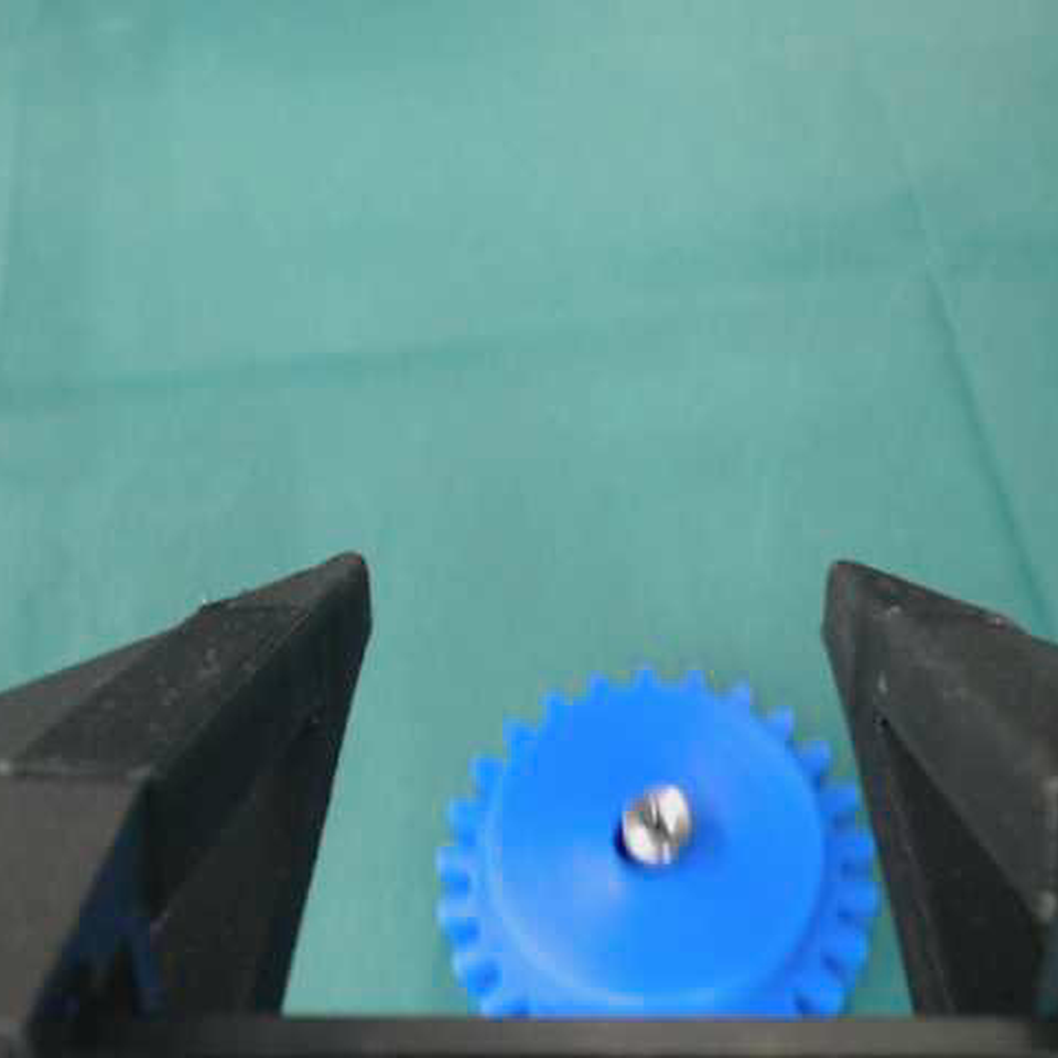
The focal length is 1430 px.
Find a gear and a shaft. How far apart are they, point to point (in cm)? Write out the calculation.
Gear: pixel (657, 884), depth ≈ 24.1 cm
Shaft: pixel (653, 827), depth ≈ 23.8 cm
Gap in the image plane ≈ 1.0 cm
Depth gap = 24.1 - 23.8 = 0.3 cm
Distance = √(gap in the image plane² + depth gap²) = √(1.0² + 0.3²) = 1.0 cm
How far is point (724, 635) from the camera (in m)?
0.315
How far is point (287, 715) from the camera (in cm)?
12.8
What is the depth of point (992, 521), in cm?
32.6
